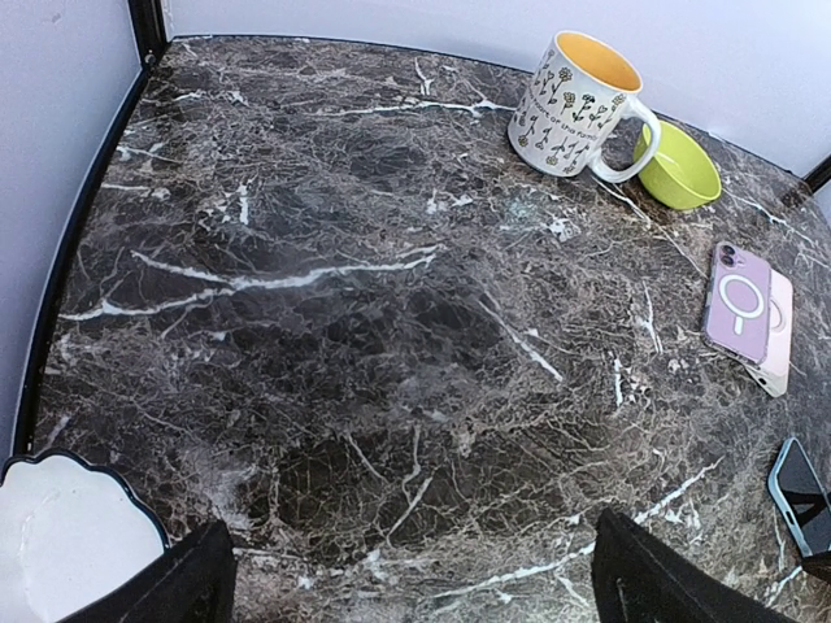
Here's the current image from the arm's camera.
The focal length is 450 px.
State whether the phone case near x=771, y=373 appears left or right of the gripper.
The phone case near x=771, y=373? right.
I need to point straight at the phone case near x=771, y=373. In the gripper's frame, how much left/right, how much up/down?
Go 35.3 centimeters right and 9.9 centimeters down.
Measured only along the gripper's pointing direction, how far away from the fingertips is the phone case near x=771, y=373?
21.6 centimeters forward.
